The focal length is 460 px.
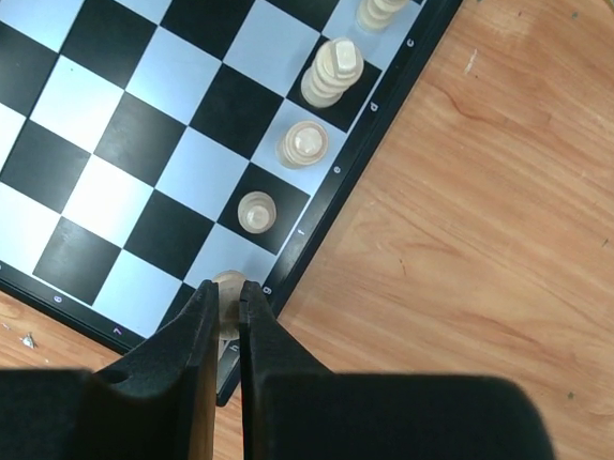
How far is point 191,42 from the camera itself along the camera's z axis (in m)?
0.195

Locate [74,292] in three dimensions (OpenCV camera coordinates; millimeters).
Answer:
(-108, 29, 201)

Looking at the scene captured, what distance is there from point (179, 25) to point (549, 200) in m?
0.194

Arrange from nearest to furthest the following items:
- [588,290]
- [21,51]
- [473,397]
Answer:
[473,397] → [21,51] → [588,290]

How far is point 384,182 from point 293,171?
4.9cm

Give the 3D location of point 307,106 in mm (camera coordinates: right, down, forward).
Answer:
(-1, -54, 205)

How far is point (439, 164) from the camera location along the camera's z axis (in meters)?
0.233

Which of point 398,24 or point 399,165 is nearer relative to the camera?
point 398,24

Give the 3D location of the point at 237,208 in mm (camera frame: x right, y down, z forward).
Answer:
(-32, -10, 206)

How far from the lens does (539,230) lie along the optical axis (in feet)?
0.797

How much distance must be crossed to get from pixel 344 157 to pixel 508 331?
0.125 meters

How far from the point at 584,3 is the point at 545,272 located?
12.9cm

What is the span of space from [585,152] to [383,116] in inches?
4.22

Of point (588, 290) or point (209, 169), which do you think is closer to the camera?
point (209, 169)

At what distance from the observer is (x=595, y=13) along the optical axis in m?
0.233

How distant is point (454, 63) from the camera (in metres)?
0.228

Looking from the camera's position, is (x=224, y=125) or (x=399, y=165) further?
(x=399, y=165)

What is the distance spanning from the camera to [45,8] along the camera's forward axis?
18.5cm

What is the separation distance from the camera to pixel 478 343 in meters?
0.246

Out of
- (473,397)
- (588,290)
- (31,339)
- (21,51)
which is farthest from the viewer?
(588,290)

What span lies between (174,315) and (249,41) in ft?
0.417

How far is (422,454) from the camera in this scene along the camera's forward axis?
31mm

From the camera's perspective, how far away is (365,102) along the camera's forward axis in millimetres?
209
